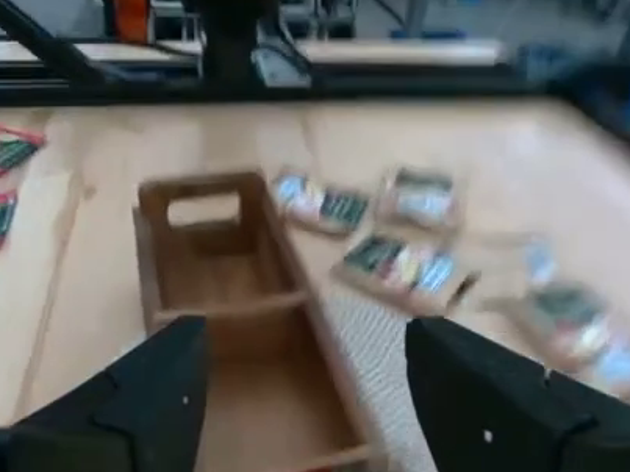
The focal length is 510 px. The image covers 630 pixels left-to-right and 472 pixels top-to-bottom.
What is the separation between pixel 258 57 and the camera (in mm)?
512

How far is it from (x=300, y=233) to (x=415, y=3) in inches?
90.55

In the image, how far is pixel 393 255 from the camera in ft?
1.116

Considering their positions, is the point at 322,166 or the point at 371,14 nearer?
the point at 322,166

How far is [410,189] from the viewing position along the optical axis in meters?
0.405

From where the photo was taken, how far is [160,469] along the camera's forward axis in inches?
2.67

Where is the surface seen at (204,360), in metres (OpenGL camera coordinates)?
(-0.021, -0.023, -0.092)

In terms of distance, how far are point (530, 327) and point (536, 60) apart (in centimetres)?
42.8

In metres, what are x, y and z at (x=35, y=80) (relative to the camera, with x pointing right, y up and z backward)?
(-0.273, 0.152, -0.465)

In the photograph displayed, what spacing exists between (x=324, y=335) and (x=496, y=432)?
0.147 m

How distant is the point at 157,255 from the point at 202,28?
0.287m

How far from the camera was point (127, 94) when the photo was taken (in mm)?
476

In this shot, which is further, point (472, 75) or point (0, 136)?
point (472, 75)

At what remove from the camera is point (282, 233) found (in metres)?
0.265

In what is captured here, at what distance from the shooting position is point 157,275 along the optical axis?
249mm

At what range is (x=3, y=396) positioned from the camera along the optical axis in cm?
23.1

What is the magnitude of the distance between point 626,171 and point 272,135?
0.314 meters

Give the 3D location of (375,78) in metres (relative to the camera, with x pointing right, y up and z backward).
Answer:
(0.062, 0.165, -0.542)

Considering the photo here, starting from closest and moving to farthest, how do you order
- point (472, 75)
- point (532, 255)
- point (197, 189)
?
point (197, 189) → point (532, 255) → point (472, 75)

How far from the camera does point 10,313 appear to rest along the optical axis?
27.1 cm

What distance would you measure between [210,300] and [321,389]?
0.255 ft

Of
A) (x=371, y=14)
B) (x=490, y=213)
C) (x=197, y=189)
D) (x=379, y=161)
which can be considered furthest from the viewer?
(x=371, y=14)

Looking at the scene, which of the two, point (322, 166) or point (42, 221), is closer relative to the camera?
point (42, 221)
